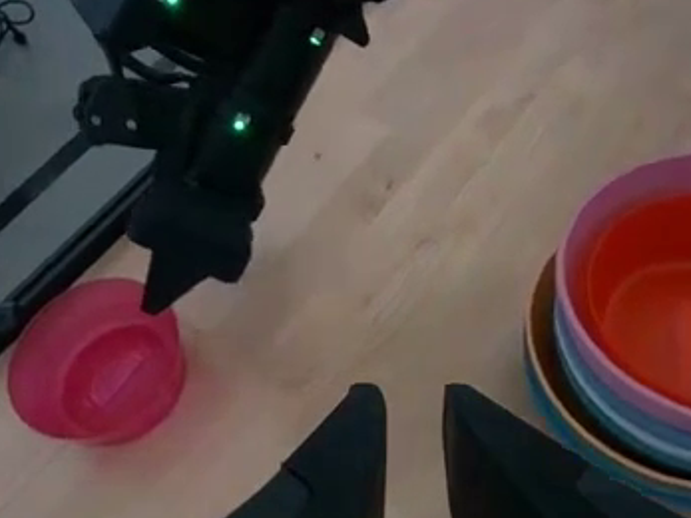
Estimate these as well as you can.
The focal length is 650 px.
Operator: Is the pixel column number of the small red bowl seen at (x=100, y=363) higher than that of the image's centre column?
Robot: No.
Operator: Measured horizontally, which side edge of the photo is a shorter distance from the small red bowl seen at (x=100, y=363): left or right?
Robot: Left.
